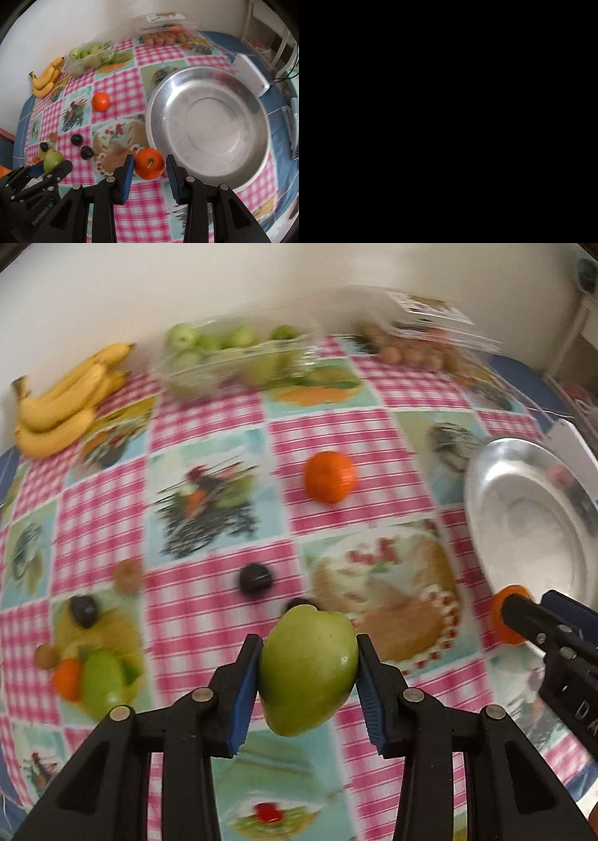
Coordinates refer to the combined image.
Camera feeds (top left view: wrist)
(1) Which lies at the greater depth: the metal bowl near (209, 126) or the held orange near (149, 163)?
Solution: the metal bowl
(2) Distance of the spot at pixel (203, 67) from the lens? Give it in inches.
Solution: 7.2 in
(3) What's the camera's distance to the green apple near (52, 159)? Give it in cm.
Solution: 10.6 cm
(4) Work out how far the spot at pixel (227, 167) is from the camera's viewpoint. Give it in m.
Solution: 0.150 m
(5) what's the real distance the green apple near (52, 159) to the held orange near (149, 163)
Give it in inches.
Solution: 5.0 in
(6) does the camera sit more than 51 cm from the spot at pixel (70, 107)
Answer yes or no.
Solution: no
